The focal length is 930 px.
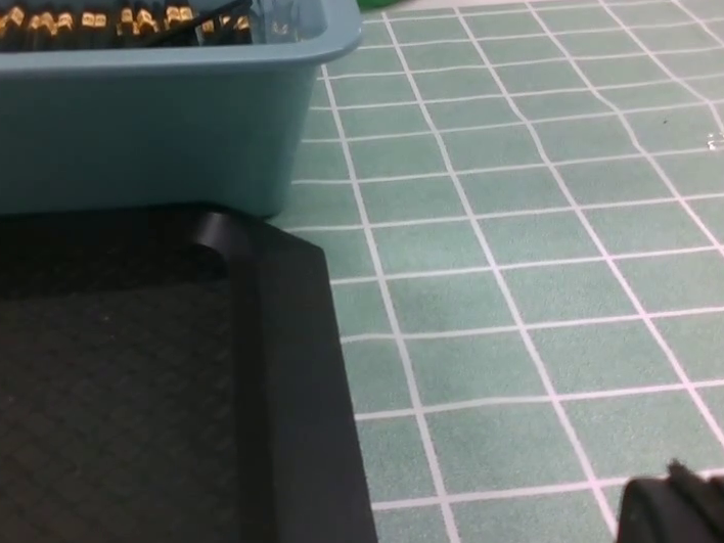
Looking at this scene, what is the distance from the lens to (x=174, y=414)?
316 mm

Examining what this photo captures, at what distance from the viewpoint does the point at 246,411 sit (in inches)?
12.32

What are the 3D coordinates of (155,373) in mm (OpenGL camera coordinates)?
(-74, -37, -332)

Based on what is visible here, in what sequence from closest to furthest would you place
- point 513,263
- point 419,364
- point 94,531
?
point 94,531 < point 419,364 < point 513,263

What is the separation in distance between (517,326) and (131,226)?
0.168 meters

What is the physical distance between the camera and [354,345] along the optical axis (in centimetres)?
35.0

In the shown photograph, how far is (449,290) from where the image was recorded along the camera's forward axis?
0.377 meters

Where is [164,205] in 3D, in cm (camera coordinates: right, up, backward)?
(-8.7, 2.9, -40.6)

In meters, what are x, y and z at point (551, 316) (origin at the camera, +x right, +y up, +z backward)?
(0.074, -0.018, -0.364)

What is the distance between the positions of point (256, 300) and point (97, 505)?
3.50 inches

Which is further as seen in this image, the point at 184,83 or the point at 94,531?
the point at 184,83

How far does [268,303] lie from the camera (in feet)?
1.064

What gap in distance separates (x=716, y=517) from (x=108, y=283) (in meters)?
0.310

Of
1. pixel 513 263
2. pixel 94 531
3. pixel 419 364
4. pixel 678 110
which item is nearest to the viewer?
pixel 94 531

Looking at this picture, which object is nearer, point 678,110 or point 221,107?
point 221,107

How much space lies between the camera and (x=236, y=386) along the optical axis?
0.327 meters

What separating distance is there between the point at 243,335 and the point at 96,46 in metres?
0.273

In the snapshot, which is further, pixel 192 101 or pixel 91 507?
pixel 192 101

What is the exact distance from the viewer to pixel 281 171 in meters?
0.401

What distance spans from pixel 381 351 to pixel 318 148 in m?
0.154

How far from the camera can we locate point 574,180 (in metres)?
0.446

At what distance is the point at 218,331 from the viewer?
0.352 metres

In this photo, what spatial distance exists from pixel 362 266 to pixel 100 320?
109 mm
